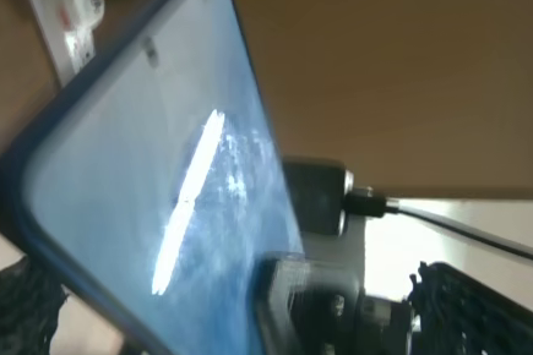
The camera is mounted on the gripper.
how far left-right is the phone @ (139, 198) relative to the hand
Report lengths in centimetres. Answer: 1.9 left
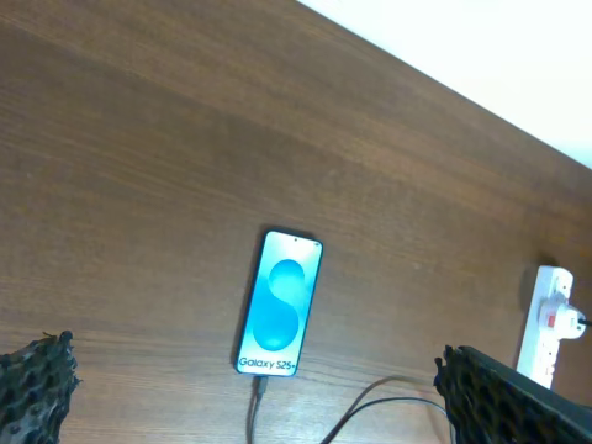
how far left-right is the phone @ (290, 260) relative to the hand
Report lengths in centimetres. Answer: 2.8 right
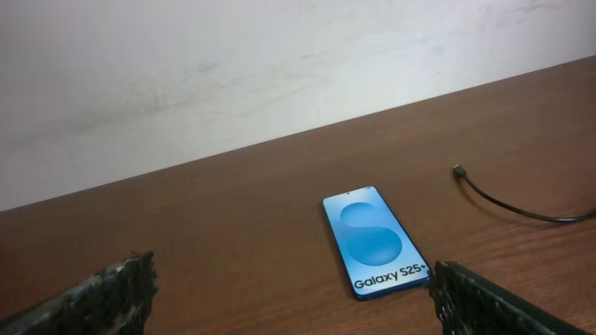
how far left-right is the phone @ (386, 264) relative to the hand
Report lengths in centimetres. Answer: 8.5 right
